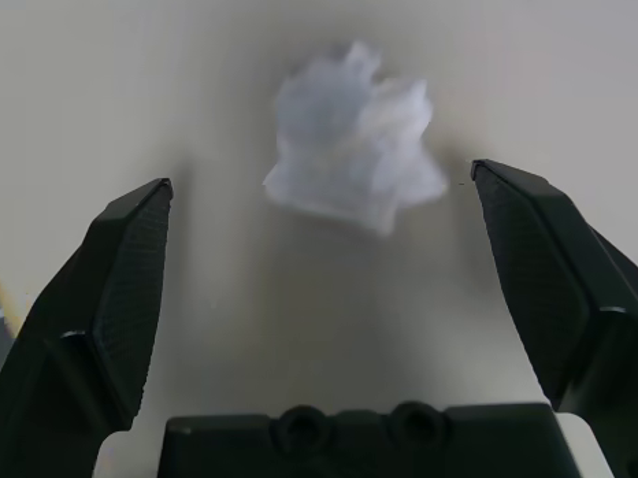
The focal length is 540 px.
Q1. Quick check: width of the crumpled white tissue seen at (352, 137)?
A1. Roughly 4.8 centimetres

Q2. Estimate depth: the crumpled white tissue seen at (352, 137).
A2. Roughly 16.0 centimetres

